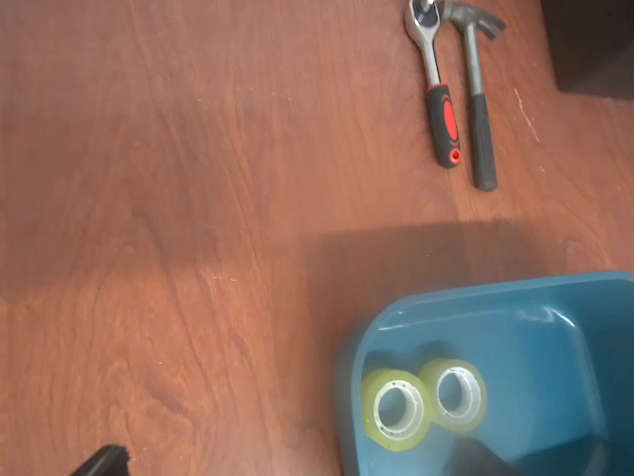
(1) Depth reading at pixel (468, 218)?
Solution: Estimated at 30.8 cm.
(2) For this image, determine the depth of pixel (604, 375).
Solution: I'd say 28.9 cm.
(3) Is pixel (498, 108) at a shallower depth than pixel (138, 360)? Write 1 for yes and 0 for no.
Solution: 0
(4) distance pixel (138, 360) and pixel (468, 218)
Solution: Straight line: 27.8 cm.
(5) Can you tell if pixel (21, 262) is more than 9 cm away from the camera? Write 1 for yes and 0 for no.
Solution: 1
